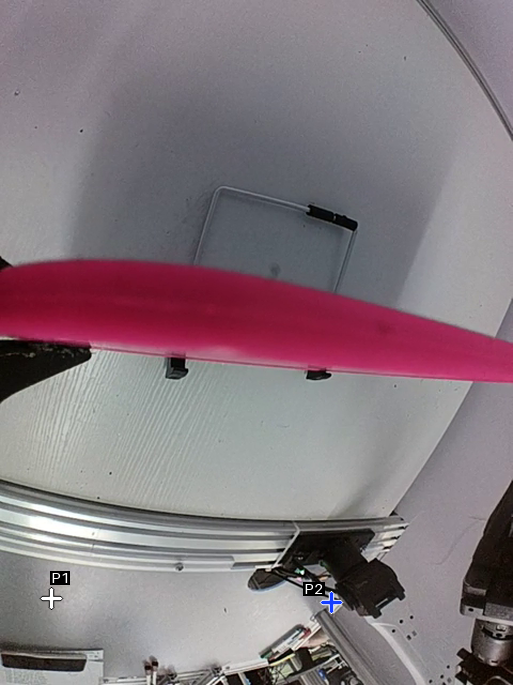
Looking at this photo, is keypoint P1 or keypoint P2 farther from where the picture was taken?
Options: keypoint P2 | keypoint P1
keypoint P2
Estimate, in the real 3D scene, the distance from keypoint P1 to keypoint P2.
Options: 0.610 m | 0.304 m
0.610 m
